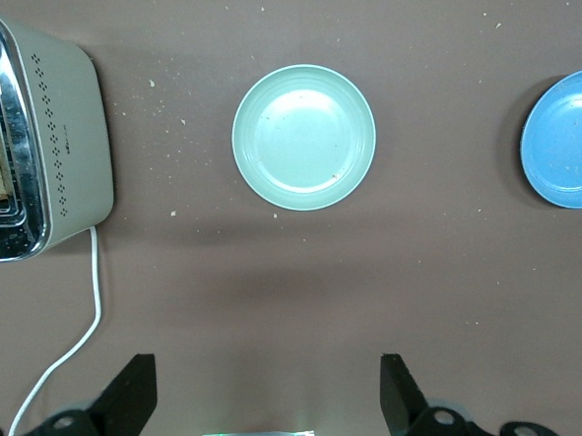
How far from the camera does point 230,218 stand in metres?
0.574

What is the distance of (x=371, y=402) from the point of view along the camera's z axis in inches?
25.86

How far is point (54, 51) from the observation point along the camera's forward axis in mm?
420

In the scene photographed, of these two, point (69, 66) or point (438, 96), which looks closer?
point (69, 66)

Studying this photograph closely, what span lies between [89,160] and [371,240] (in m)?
0.407

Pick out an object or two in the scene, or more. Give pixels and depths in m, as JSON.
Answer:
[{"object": "pale green plate", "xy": [304, 136], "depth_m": 0.544}, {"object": "blue plate", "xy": [565, 138], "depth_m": 0.549}]

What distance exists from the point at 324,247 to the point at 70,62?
0.411 metres

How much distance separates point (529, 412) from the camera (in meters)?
0.672

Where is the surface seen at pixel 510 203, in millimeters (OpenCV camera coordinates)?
(338, -23, 581)

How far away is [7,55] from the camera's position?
0.351 m

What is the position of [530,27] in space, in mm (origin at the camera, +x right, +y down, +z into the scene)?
(333, -266, 523)

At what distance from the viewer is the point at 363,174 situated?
1.779 ft

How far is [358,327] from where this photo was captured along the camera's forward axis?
2.043 feet

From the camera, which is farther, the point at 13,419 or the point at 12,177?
the point at 13,419

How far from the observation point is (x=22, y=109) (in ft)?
1.186

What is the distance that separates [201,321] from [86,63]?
15.84 inches

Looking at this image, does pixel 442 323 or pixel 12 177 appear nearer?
pixel 12 177

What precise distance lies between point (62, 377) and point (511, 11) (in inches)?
34.76
